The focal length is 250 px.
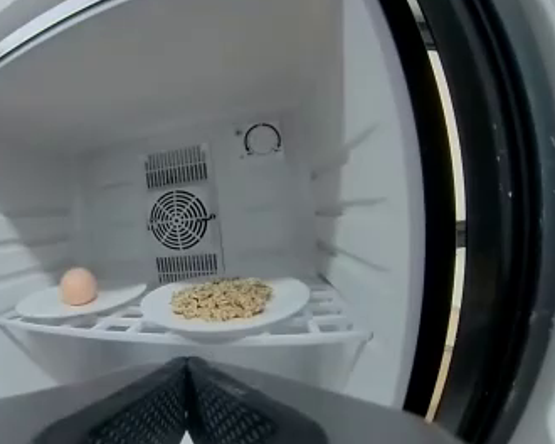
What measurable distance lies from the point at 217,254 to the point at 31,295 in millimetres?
250

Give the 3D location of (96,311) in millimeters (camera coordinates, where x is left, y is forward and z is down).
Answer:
(161, 185, 85)

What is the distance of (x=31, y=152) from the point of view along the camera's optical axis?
0.218 meters

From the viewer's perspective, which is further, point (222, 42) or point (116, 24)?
point (222, 42)

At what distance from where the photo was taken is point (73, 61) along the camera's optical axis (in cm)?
14.0

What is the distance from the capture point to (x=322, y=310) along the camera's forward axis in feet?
0.706

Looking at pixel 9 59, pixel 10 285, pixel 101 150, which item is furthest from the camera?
pixel 101 150

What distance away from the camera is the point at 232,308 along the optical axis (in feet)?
0.626

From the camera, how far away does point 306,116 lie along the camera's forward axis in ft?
0.922

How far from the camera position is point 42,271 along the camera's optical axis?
0.228 m

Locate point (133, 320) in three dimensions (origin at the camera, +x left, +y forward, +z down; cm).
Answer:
(11.8, 18.2, 8.6)

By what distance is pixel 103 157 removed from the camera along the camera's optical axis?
1.014ft

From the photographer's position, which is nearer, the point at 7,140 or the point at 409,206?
the point at 409,206

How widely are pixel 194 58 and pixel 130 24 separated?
0.065m

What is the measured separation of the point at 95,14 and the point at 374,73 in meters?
0.178

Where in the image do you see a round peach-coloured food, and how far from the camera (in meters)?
(78,293), 0.201 meters

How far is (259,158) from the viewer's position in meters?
0.328

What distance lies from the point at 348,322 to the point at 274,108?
255mm
